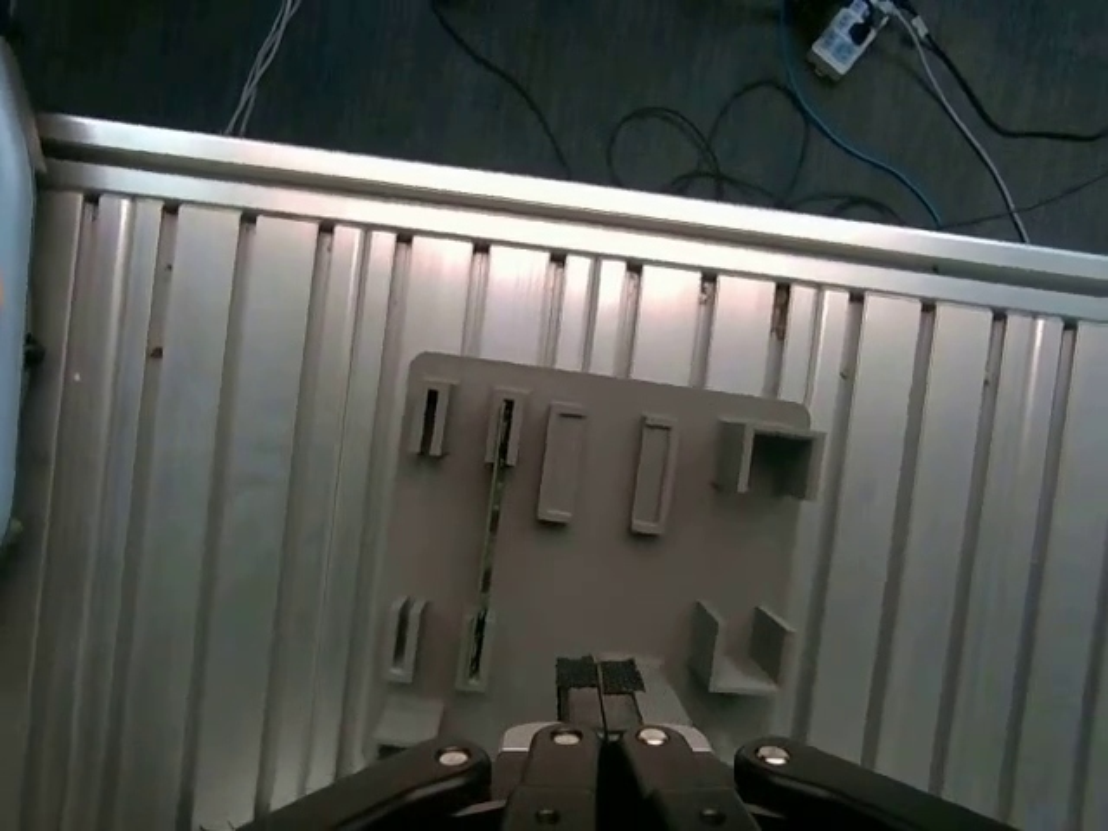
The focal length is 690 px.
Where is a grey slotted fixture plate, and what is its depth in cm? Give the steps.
Pixel: (651, 494)
Edges: (388, 547), (784, 600)
Size in the image = √((784 - 388)² + (600 - 547)²) = 400 px
Real size ≈ 20.6 cm
Distance = focal length × real size / size in the image = 690 × 20.6 / 400 = 35.5 cm
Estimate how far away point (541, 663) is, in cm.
35.0
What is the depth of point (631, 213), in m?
0.353
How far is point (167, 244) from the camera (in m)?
0.350
